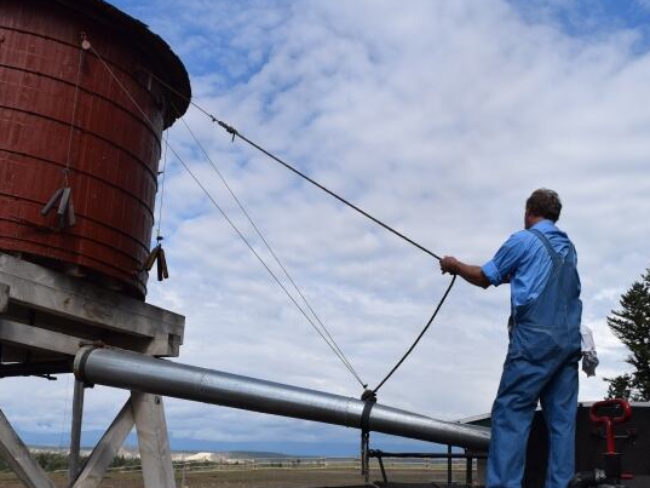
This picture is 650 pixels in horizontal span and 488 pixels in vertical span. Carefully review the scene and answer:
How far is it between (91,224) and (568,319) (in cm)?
506

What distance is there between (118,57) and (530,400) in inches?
243

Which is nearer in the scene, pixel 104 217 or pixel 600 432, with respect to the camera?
pixel 600 432

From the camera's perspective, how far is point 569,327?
169 inches

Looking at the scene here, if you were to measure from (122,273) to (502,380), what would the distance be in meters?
4.94

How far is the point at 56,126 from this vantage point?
7.50 metres

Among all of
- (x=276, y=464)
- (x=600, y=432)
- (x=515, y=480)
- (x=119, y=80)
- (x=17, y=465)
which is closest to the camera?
(x=600, y=432)

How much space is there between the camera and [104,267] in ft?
25.0

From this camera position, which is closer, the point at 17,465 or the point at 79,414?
the point at 17,465

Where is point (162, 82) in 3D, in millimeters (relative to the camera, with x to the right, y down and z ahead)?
(-1961, -1942, 8994)

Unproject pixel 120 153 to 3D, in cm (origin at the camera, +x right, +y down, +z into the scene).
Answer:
(-224, -99, 810)

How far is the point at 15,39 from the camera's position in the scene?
24.7ft

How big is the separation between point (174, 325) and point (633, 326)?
3824cm

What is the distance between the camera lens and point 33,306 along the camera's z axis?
691 cm

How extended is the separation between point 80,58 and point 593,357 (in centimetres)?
600

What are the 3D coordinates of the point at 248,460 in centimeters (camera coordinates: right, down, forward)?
(-614, 1747, 5896)

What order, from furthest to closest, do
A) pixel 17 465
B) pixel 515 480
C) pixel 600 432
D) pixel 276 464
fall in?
pixel 276 464
pixel 17 465
pixel 515 480
pixel 600 432

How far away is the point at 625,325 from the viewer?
4191 centimetres

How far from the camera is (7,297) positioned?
653 centimetres

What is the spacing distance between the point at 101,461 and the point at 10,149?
3.26 metres

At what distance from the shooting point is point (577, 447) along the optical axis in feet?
16.4

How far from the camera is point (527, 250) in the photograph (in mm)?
4286
